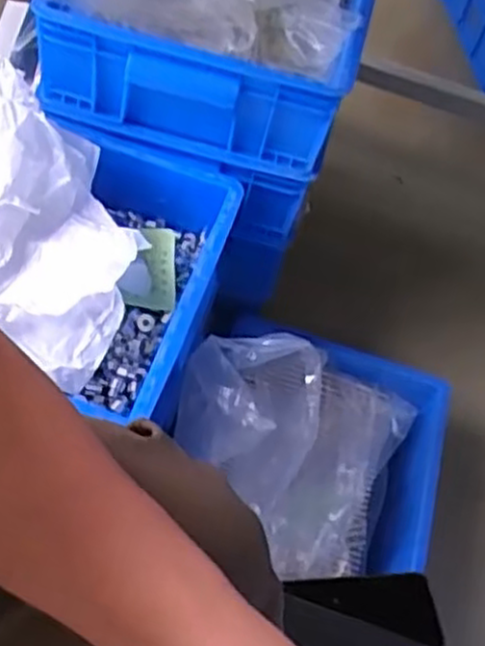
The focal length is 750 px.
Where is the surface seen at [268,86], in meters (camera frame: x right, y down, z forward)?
(0.022, -0.212, 0.699)

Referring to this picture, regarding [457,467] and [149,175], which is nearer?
[149,175]

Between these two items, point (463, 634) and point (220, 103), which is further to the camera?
point (463, 634)

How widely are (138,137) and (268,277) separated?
0.723 feet

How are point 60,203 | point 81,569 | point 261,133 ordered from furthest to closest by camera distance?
point 261,133
point 60,203
point 81,569

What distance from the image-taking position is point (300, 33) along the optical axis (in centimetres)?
75.1

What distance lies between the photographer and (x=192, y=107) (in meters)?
0.731

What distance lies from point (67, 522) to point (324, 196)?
1.012 m

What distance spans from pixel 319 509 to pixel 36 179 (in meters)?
0.430

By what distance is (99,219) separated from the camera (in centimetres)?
67.3

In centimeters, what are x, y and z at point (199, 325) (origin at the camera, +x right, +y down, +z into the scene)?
(-4.4, 0.3, 74.7)

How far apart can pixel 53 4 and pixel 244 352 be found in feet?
1.163

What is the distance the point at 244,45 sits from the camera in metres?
0.758

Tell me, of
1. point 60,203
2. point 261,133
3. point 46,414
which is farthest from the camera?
point 261,133

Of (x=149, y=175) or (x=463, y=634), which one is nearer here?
(x=149, y=175)

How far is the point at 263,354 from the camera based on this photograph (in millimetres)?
684

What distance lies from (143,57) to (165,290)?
0.697 feet

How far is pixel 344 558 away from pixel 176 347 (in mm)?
305

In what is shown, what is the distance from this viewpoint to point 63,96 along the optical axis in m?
0.755

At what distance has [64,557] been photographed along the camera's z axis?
314 millimetres

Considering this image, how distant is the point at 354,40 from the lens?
754 mm

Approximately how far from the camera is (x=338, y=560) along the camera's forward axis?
0.773 meters

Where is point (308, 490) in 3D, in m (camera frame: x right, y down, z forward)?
(0.068, 0.177, 0.793)
